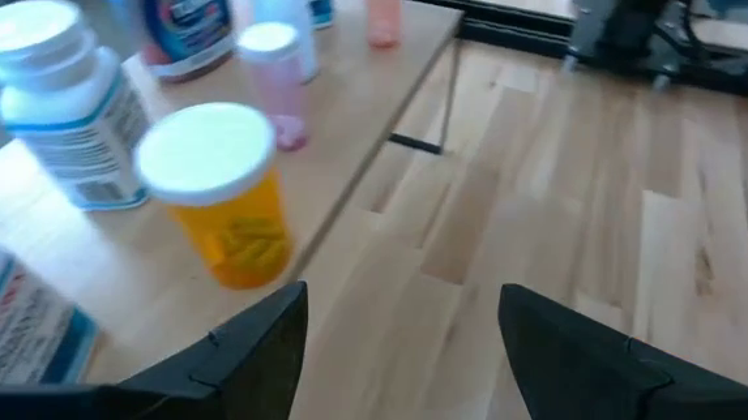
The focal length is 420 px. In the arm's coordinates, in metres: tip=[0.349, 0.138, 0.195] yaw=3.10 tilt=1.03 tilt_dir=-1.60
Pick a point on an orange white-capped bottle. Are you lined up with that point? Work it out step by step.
Orange white-capped bottle: pixel (221, 193)
Spot straight below the gripper: below the image
Offset right in the image ≈ -0.058 m
Offset up in the image ≈ 0.039 m
Image right, in the arm's axes = (cos(yaw), sin(yaw)) = (cos(3.10), sin(3.10)) = (-0.999, 0.042)
Image up, in the arm's axes = (-sin(yaw), cos(yaw)) = (-0.042, -0.999)
Move = offset right × image right + offset up × image up = -0.058 × (-0.999, 0.042) + 0.039 × (-0.042, -0.999) = (0.056, -0.041) m
Target = tip + move = (0.349, 0.138) + (0.056, -0.041) = (0.405, 0.097) m
Length of the move = √(0.056² + (-0.041)²) = 0.069 m
Lined up (within 0.02 m)? 0.069 ≥ 0.02, so no
